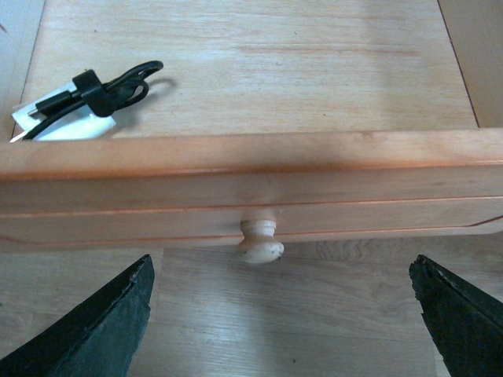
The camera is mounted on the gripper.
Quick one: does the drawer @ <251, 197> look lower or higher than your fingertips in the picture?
higher
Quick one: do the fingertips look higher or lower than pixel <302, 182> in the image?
lower
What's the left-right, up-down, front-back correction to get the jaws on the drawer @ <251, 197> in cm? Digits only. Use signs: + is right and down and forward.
[-0.8, -0.5, 3.2]
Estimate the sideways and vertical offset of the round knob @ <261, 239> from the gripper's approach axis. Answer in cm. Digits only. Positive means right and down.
[-0.4, 2.8]
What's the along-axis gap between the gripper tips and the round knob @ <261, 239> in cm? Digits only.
4.7
